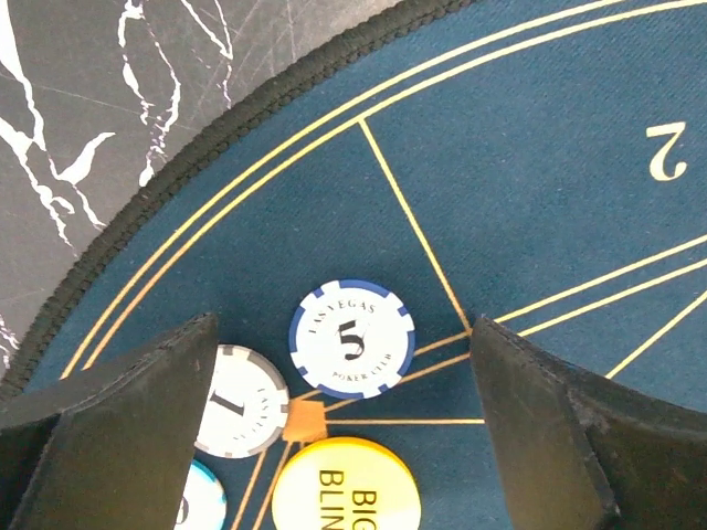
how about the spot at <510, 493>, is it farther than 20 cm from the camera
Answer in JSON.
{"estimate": false}
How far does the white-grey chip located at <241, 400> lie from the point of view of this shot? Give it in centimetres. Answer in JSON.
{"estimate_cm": 15.7}
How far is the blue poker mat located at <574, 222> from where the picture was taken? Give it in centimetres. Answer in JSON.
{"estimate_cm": 14.5}
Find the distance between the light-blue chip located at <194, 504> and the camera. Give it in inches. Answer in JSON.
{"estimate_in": 6.5}
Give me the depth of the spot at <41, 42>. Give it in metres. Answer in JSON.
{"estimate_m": 0.145}
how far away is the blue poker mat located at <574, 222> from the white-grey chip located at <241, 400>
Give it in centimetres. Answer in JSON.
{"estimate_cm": 12.0}
